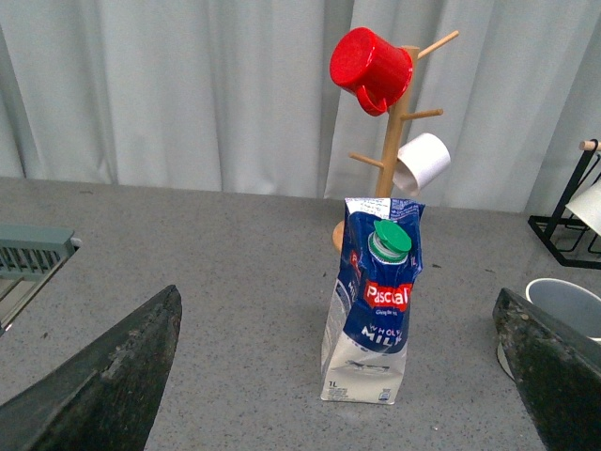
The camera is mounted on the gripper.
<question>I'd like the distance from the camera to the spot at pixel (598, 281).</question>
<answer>0.562 m</answer>
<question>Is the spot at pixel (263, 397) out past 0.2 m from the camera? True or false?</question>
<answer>True</answer>
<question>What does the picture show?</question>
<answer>A gripper's view of a gray tabletop with a carton, a wooden mug tree holding mugs, a white cup, a dish rack at the left edge and a black rack at the right edge, in front of a pale curtain.</answer>
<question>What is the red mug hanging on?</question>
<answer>a wooden mug tree</answer>
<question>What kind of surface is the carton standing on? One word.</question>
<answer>table</answer>
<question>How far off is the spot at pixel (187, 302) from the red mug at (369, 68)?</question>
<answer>0.349 m</answer>
